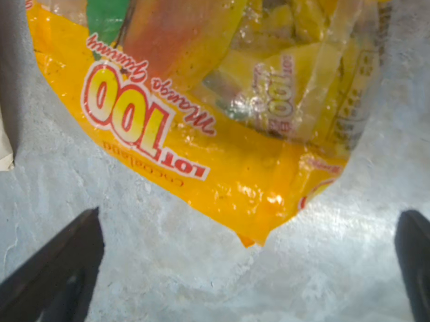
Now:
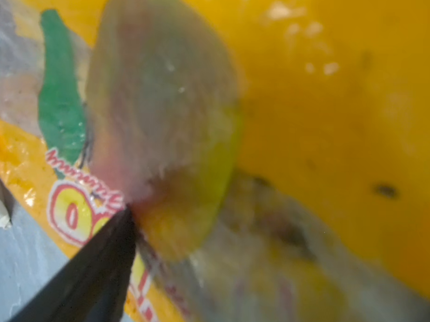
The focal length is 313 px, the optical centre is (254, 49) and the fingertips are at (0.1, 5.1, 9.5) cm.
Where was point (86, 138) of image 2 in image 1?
[125, 16]
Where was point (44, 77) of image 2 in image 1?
out of view
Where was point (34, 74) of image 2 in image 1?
out of view
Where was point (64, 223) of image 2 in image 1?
[94, 103]
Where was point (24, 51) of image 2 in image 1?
out of view
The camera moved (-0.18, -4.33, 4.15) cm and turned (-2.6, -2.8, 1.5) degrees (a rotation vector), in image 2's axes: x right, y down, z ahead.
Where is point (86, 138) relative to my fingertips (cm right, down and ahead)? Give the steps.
Same point in image 1: (125, 16)
Lens distortion: small
Corrected for the turn = (125, 16) rotated by (2.6, 2.8, -1.5) degrees = (141, 5)
Disparity in y = 5 − 138 = -133 px
Pixels from centre = 5 − 49 = -44 px
Depth = (focal length × move down − pixels from centre × move ahead) ÷ disparity = (313 × (-4.33) − (-44) × 4.15) ÷ (-133) = (-1355.29 − (-182.6)) ÷ (-133) = -1172.69 ÷ (-133) = 8.8 cm
Right of the camera ≈ -4.8 cm
Down from the camera ≈ 2.3 cm
Offset = (right, down, depth) − fingertips = (-4.8, 2.3, 8.8) − (0.1, 5.1, 9.5) = (-4.9, -2.8, -0.7) cm
Between the fingers? no
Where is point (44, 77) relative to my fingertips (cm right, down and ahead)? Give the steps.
Same point in image 1: out of view, so can't triangulate
Depth by eye ≈ 9.4 cm
Right of the camera = (x − centre x) × depth ÷ focal length = (44 − 254) × 9.4 ÷ 313 = -6.3 cm
Down from the camera = (y − centre y) × depth ÷ focal length = (77 − 49) × 9.4 ÷ 313 = 0.8 cm
Offset = (right, down, depth) − fingertips = (-6.3, 0.8, 9.4) − (0.1, 5.1, 9.5) = (-6.4, -4.3, -0.1) cm
Between the fingers? no
